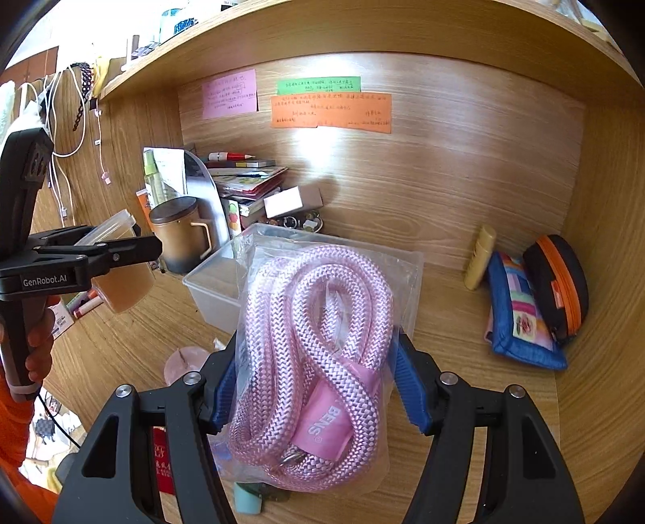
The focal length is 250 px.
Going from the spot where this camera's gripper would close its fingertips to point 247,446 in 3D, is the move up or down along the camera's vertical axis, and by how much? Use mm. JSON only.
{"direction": "down", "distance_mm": 30}

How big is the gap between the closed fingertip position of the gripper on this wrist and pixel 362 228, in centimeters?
32.6

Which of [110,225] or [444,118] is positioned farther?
[444,118]

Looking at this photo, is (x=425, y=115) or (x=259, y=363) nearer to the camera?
(x=259, y=363)

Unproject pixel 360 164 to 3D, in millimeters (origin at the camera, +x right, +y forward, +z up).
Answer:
(67, 370, 165)

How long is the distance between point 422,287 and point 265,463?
1.119 feet

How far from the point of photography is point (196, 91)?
1.274 ft

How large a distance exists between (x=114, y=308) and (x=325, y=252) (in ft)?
0.55

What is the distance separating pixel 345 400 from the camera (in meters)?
0.08

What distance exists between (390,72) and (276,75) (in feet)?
0.62

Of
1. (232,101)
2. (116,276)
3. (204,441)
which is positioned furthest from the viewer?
(232,101)

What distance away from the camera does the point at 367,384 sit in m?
0.08

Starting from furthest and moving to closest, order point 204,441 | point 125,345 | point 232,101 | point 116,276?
point 232,101 → point 125,345 → point 116,276 → point 204,441

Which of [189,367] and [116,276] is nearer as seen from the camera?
[116,276]

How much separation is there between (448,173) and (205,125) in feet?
1.59

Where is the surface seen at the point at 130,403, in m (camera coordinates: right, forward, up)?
(-0.059, 0.052, -0.042)

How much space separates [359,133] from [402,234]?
18.0 cm

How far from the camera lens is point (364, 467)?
6.7 centimetres

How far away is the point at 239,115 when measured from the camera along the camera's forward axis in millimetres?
397

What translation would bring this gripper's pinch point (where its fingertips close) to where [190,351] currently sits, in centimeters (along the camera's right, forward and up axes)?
(-13.5, 9.7, -5.1)

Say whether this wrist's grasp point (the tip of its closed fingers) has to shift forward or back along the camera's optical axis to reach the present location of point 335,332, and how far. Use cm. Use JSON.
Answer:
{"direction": "back", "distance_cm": 3.2}

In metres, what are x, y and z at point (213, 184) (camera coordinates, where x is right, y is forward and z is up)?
(-0.159, 0.341, 0.126)

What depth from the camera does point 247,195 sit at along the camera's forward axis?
1.209 ft

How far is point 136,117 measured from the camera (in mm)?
336

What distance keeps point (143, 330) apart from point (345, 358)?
332 millimetres

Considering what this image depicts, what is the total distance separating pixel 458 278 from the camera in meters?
0.37

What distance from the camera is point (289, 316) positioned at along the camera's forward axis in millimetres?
98
